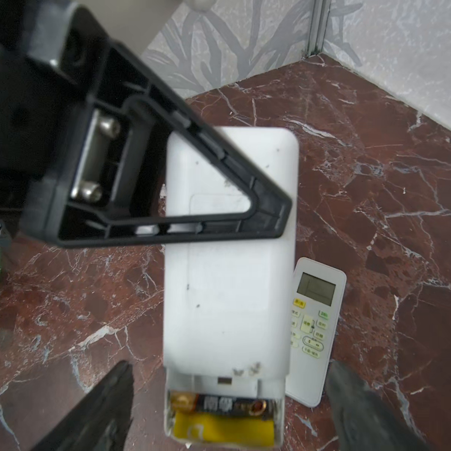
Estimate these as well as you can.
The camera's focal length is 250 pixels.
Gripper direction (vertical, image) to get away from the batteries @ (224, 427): up.
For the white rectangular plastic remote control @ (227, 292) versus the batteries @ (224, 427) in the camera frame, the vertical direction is up.
